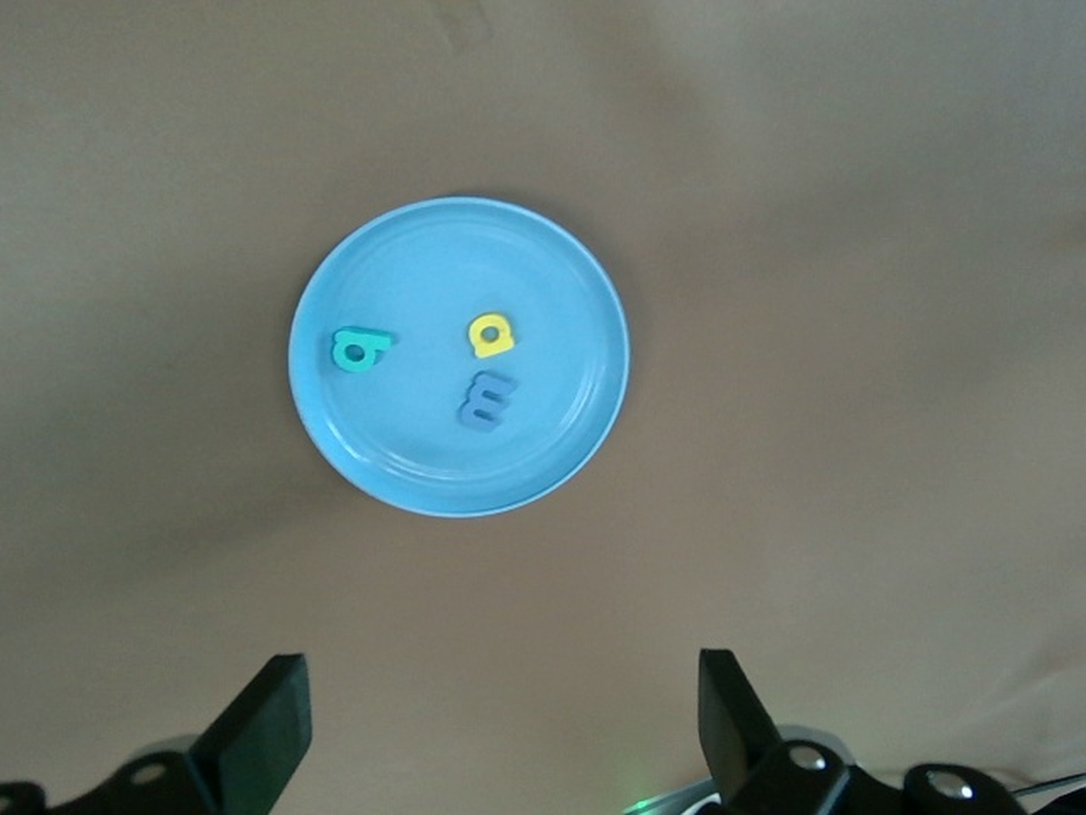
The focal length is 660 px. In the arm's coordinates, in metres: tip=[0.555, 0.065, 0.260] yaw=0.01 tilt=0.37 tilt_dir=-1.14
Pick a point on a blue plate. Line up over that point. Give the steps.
Blue plate: pixel (462, 340)
Where the gripper would land: (462, 342)
Error right in the picture ~ -0.001 m
Error up in the picture ~ 0.001 m
Picture right, in the arm's axes = (cos(yaw), sin(yaw)) = (cos(0.01), sin(0.01)) = (1.000, 0.010)
Picture up, in the arm's axes = (-sin(yaw), cos(yaw)) = (-0.010, 1.000)
Move = error right * picture right + error up * picture up = -0.001 * (1.000, 0.010) + 0.001 * (-0.010, 1.000) = (-0.001, 0.001) m
Target = tip + move = (0.555, 0.065) + (-0.001, 0.001) = (0.554, 0.066) m
Length of the move = sqrt((-0.001)**2 + 0.001**2) = 0.001 m
Lined up already (within 0.02 m)? 0.001 < 0.02, so yes
